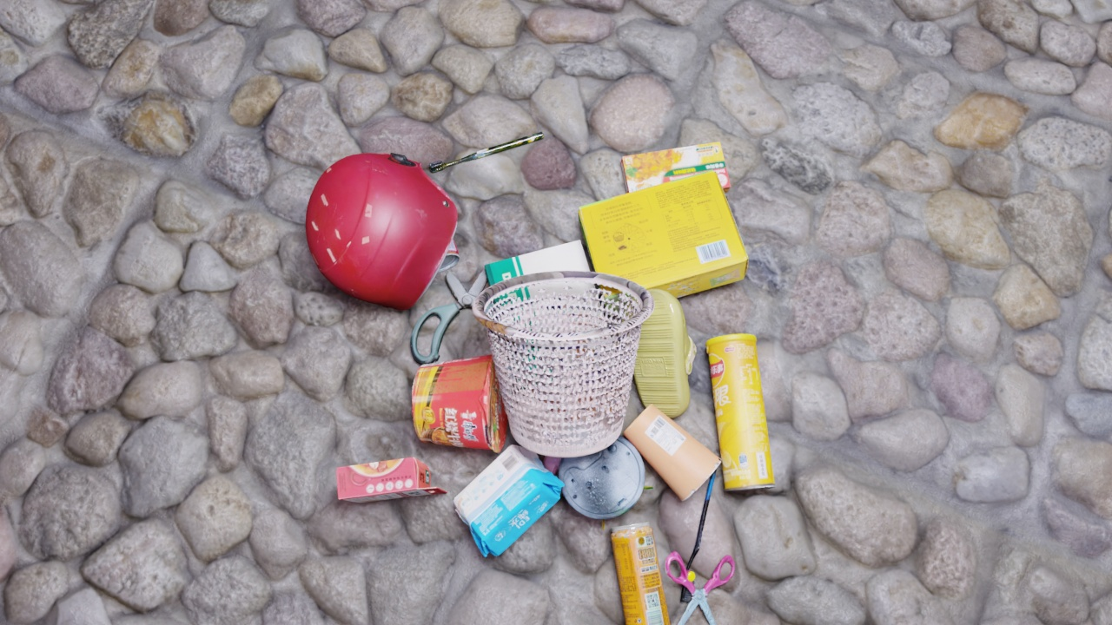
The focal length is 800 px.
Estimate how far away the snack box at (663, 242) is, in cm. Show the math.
Edge pixels: (590, 263), (736, 222)
Physical span parallel to the image plane ≈ 21.8 cm
Apparent span = √((736 − 590)² + (263 − 222)²) = 152 px
Depth = focal length × physical span ÷ apparent span = 800 × 21.8 ÷ 152 = 114.7 cm
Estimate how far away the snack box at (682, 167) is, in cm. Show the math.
Edge pixels: (624, 180), (726, 165)
Physical span parallel to the image plane ≈ 15.8 cm
Apparent span = √((726 − 624)² + (180 − 165)²) = 103 px
Depth = focal length × physical span ÷ apparent span = 800 × 15.8 ÷ 103 = 122.7 cm
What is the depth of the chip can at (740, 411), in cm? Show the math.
Edge pixels: (730, 334), (750, 490)
Physical span parallel to the image plane ≈ 21.9 cm
Apparent span = √((750 − 730)² + (490 − 334)²) = 157 px
Depth = focal length × physical span ÷ apparent span = 800 × 21.9 ÷ 157 = 111.6 cm
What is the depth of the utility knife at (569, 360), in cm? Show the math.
Edge pixels: (504, 359), (633, 365)
Physical span parallel to the image plane ≈ 18.7 cm
Apparent span = √((633 − 504)² + (365 − 359)²) = 129 px
Depth = focal length × physical span ÷ apparent span = 800 × 18.7 ÷ 129 = 116.0 cm
